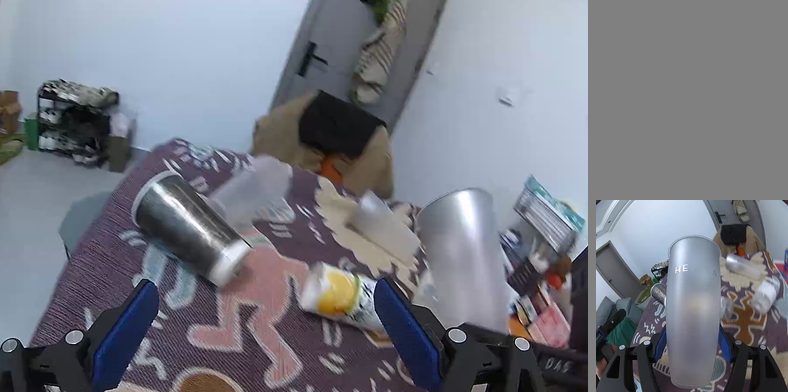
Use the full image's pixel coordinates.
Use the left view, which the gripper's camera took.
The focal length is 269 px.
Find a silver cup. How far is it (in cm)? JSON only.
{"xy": [188, 231], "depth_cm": 28.9}
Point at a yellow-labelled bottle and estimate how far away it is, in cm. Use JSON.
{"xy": [341, 294], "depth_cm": 28.9}
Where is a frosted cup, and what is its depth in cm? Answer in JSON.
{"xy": [257, 190], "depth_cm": 44.7}
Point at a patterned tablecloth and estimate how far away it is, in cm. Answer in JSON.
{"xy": [257, 362], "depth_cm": 24.2}
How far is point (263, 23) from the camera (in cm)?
137.6
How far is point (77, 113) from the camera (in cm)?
143.2
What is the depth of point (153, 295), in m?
0.103
